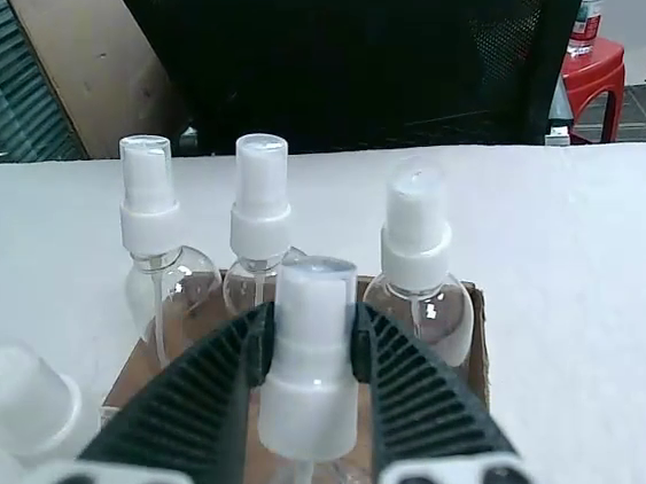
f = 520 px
- Which one is less deep in the scene, the point at 165,442 or the point at 55,216? Tell me briefly.
- That's the point at 165,442.
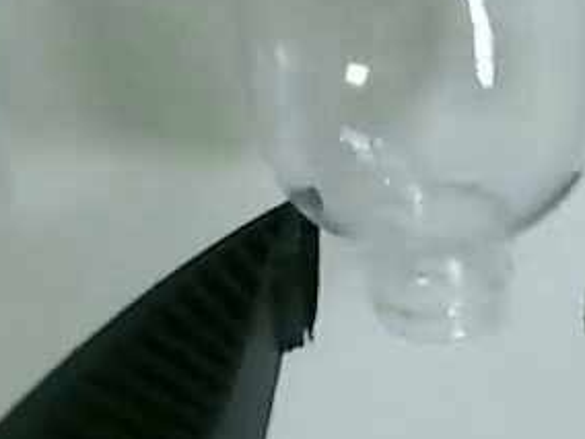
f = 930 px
- Which one is less deep in the scene, the point at 287,176 or the point at 392,388? Tell me briefly.
- That's the point at 287,176.
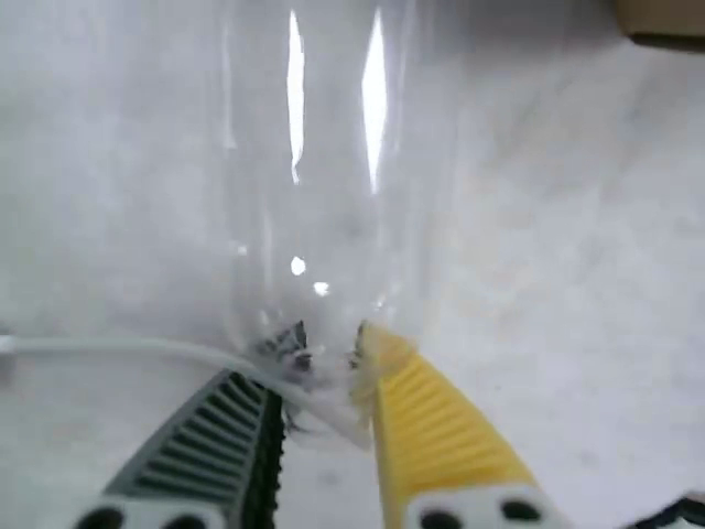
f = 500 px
- Which one is less deep in the scene, the point at 76,435 or the point at 308,50? Tell me briefly.
- That's the point at 308,50.
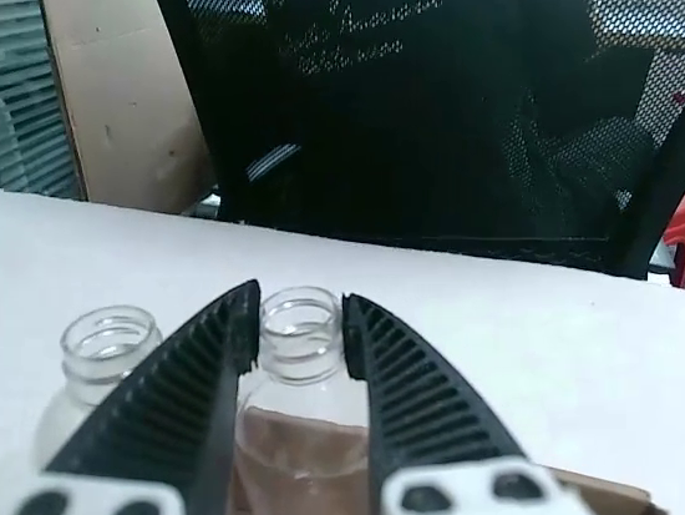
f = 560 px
- Which one is less deep in the scene, the point at 157,430 or the point at 564,383? Tell me briefly.
- That's the point at 157,430.
